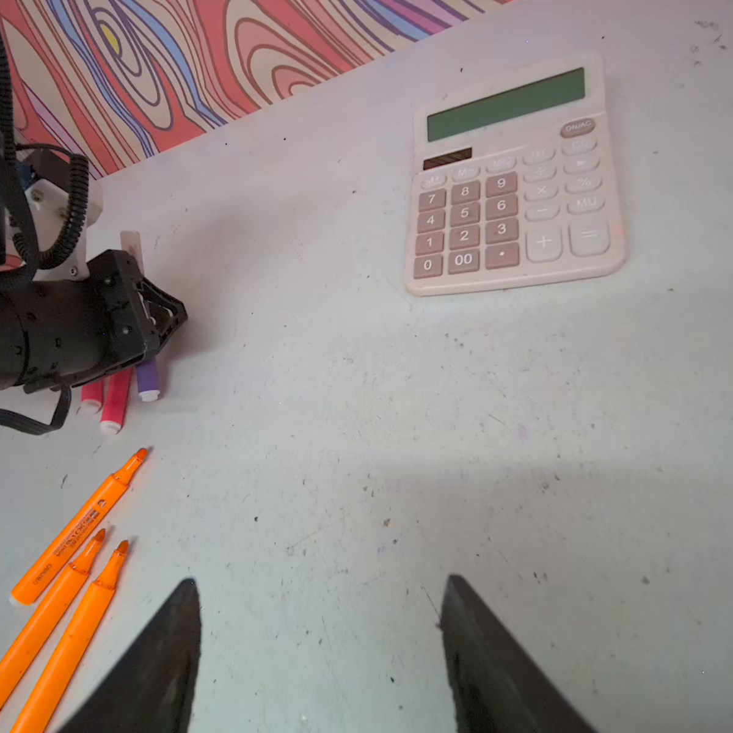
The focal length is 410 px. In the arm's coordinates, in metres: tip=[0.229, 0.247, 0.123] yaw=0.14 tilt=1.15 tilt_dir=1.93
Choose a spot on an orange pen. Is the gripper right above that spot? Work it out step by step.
Orange pen: at (33, 581)
Where the gripper would land: (422, 639)
Offset right in the picture: about -0.251 m
Offset up in the picture: about 0.038 m
Picture right, in the arm's axes = (cos(yaw), sin(yaw)) = (cos(0.14), sin(0.14)) = (0.990, 0.140)
Picture up, in the arm's axes = (-sin(yaw), cos(yaw)) = (-0.140, 0.990)
Move = offset right * picture right + offset up * picture up = -0.251 * (0.990, 0.140) + 0.038 * (-0.140, 0.990) = (-0.254, 0.002) m
New position = tip + move = (0.229, 0.247) + (-0.254, 0.002) = (-0.025, 0.249) m
Length of the move = sqrt((-0.254)^2 + 0.002^2) = 0.254 m
Lined up (within 0.02 m)? 0.254 >= 0.02, so no
